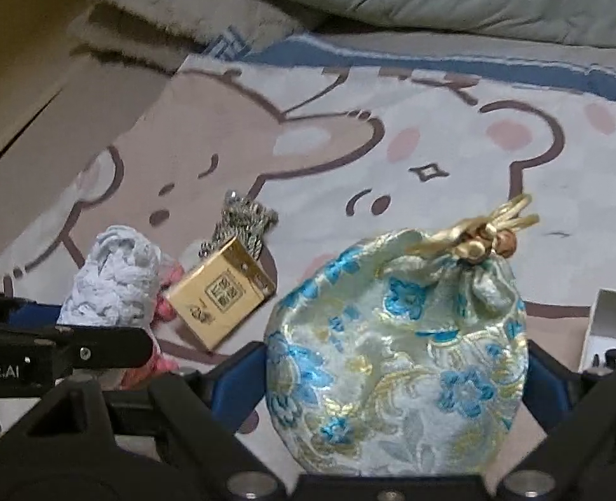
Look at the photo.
Q1. Please report the distance between the lens and point (394, 259). [inches] Leave out the unit.
A1. 4.9

Q2. Which sits further from the lens, point (470, 254) or point (285, 149)?
A2. point (285, 149)

Q3. Tell me the distance from the viewpoint to point (601, 407). [inches] Leave out the unit.
A3. 2.7

Q4. farther from camera: point (146, 142) or point (225, 195)?
A4. point (146, 142)

Q5. What's the depth to point (5, 386)? [inches] Leave out the unit.
A5. 5.1

Q6. Please estimate how far point (470, 254) lies from point (394, 259). [inches] Leave out the unit.
A6. 0.8

Q7. How far is point (285, 149) located from point (601, 407)? [inches] Leave out the unit.
A7. 18.3

